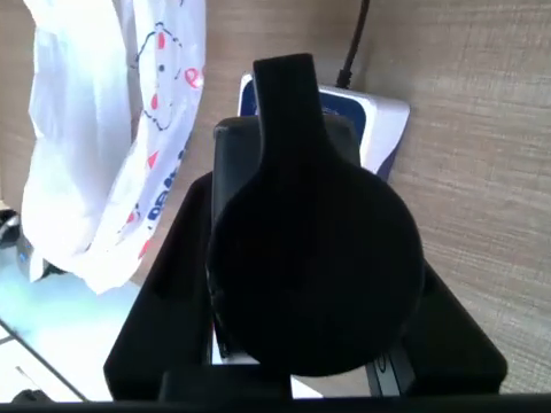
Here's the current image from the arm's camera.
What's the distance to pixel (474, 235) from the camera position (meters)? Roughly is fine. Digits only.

0.23

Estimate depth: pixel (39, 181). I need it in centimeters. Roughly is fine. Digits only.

39

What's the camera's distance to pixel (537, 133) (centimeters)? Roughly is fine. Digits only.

21

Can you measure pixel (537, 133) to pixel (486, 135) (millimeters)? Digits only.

23

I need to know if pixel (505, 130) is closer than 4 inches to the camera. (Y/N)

N

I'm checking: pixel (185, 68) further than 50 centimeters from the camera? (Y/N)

N

